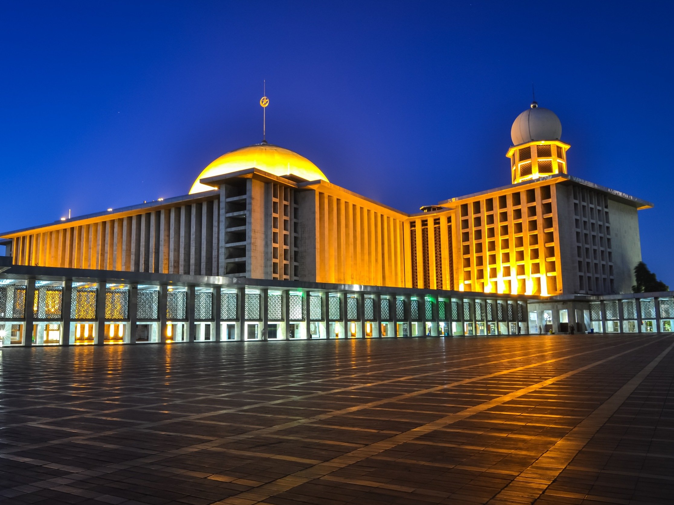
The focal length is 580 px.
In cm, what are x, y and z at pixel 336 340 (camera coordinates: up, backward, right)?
(-616, -4063, -7)

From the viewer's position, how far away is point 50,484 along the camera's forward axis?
157 inches

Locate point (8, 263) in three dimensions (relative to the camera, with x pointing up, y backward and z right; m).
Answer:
(-0.50, -25.74, -14.65)

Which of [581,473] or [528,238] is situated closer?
[581,473]

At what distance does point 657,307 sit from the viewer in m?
64.6

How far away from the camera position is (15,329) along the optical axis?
3206cm

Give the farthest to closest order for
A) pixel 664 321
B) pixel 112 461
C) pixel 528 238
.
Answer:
pixel 528 238 → pixel 664 321 → pixel 112 461

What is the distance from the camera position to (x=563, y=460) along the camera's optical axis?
15.1 ft

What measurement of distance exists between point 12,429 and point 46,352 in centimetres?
1967

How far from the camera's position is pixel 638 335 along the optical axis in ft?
164

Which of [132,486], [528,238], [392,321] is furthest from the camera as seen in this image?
[528,238]

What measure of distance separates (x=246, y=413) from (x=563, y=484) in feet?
13.4

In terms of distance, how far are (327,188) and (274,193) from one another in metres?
6.32

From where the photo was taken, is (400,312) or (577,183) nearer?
(400,312)

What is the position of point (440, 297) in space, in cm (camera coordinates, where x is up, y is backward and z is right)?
(-423, -5503, 974)

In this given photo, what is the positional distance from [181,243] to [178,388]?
57343 millimetres

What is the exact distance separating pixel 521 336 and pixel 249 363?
39.8 metres

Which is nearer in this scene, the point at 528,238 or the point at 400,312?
the point at 400,312

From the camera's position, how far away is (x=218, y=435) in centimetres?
570

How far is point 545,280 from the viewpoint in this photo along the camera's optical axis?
246 feet

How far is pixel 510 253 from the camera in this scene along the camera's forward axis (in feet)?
261

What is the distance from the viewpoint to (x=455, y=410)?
7.23 meters

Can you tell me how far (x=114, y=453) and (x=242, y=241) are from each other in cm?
5483
